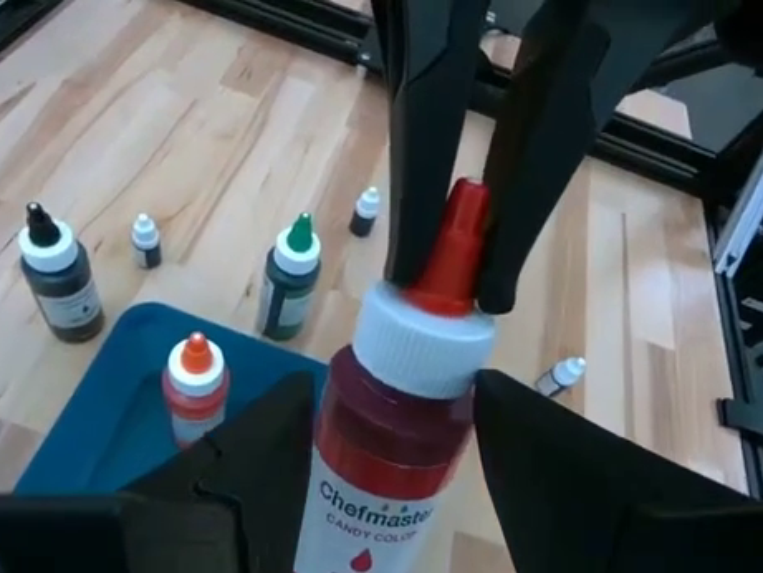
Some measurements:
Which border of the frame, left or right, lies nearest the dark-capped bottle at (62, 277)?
Left
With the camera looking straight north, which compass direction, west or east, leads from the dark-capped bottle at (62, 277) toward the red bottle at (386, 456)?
East
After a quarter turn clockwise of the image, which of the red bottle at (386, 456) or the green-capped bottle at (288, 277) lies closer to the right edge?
The green-capped bottle
